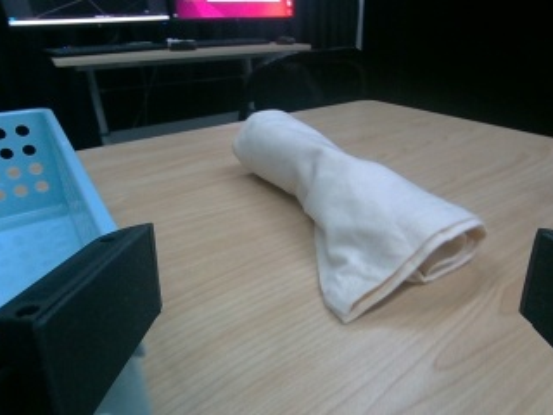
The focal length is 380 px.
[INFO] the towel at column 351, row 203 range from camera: 9 in
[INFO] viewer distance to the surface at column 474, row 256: 9 in
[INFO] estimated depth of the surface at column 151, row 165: 17 in
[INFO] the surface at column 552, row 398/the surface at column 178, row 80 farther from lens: The surface at column 178, row 80
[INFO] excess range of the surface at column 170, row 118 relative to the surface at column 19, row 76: 12 in
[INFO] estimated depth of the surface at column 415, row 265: 8 in
